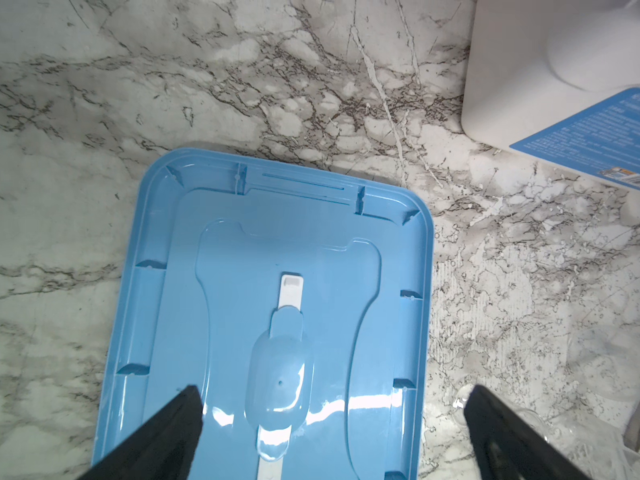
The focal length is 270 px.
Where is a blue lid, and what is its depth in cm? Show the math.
Pixel: (309, 373)
Edge pixels: (118, 303), (426, 351)
Size in pixels = √((426 - 118)² + (351 - 303)²) = 312 px
Real size ≈ 25.2 cm
Distance = focal length · real size / size in pixels = 270 · 25.2 / 312 = 21.8 cm
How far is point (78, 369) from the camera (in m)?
0.20
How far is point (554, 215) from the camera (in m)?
0.29
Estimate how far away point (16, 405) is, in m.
0.19
